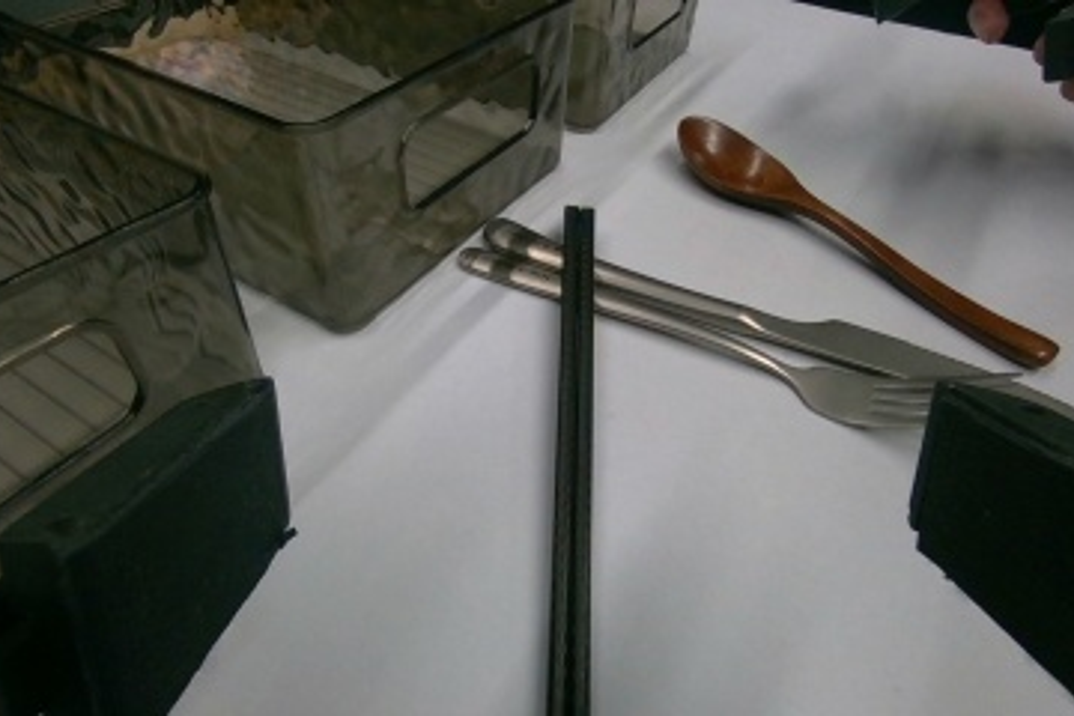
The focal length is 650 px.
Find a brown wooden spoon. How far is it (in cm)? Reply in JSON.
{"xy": [735, 168], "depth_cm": 29.2}
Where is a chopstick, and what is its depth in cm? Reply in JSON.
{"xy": [574, 481], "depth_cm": 18.4}
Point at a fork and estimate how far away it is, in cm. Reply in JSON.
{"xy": [857, 398], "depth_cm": 21.5}
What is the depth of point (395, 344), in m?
0.225
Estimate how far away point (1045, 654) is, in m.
0.069
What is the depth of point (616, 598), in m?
0.167
